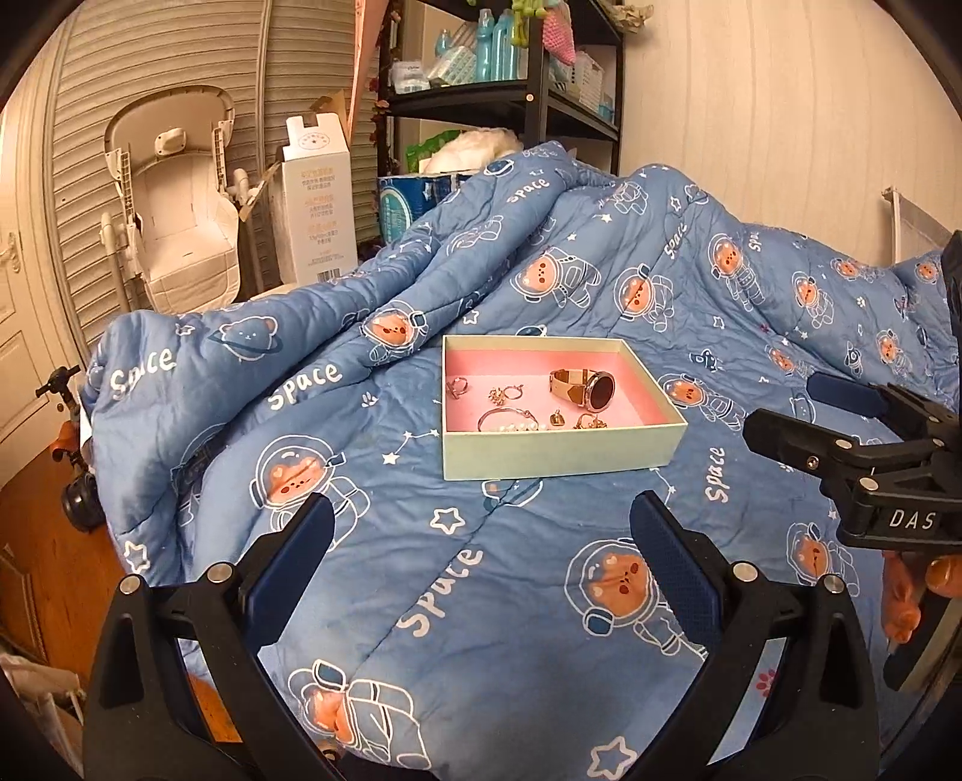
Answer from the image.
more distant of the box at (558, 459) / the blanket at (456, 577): the box
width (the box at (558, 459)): 21.6 centimetres
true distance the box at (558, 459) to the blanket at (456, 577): 11.7 centimetres
